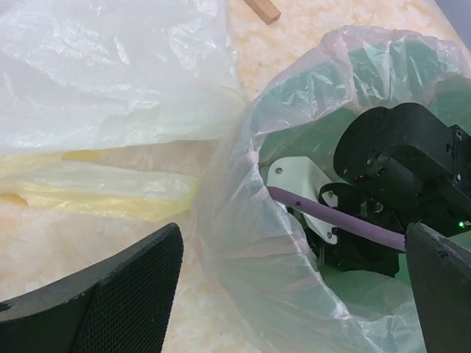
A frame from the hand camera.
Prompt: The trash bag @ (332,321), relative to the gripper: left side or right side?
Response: My answer: right.

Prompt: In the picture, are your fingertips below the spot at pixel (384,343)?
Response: No.

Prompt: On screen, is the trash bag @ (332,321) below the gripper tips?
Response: Yes.

